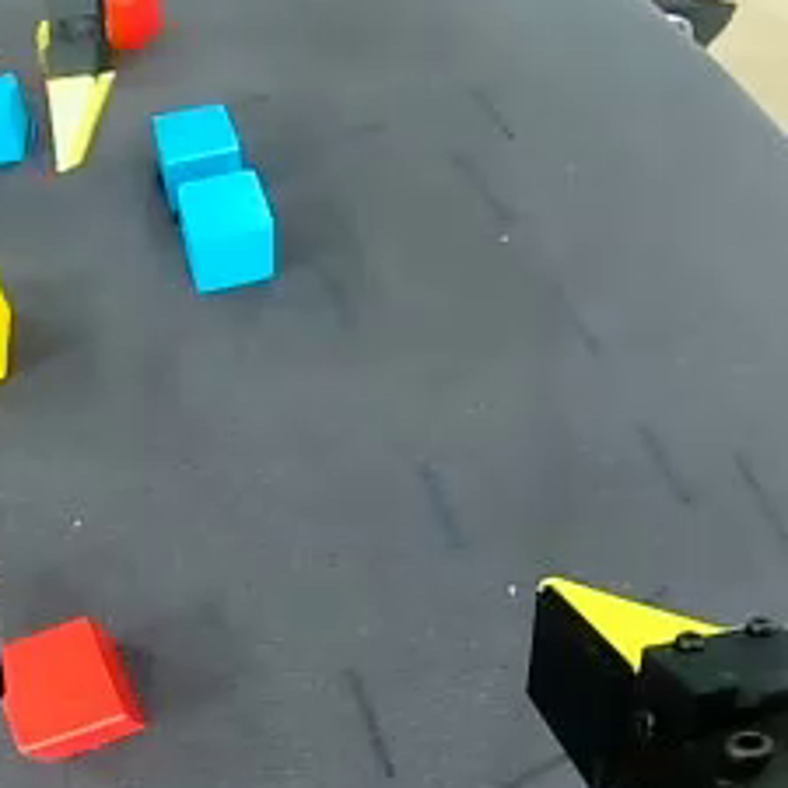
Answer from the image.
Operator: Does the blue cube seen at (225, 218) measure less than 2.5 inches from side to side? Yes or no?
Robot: yes
